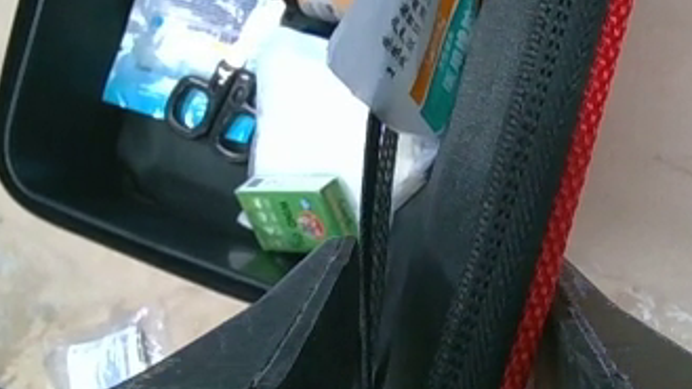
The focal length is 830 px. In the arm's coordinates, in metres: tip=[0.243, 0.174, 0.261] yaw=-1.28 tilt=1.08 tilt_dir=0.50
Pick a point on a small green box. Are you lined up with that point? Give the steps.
Small green box: at (295, 211)
Where the gripper would land if it went straight down: (636, 276)
Offset right in the image ~ -0.146 m
Offset up in the image ~ 0.030 m
Image right, in the arm's axes = (cos(yaw), sin(yaw)) = (cos(-1.28), sin(-1.28)) = (0.287, -0.958)
Image up, in the arm's axes = (-sin(yaw), cos(yaw)) = (0.958, 0.287)
Move = offset right * image right + offset up * image up = -0.146 * (0.287, -0.958) + 0.030 * (0.958, 0.287) = (-0.013, 0.148) m
Target = tip + move = (0.243, 0.174) + (-0.013, 0.148) = (0.230, 0.322) m
Distance to move = sqrt((-0.013)**2 + 0.148**2) = 0.149 m
Lined up (within 0.02 m)? 0.149 >= 0.02, so no
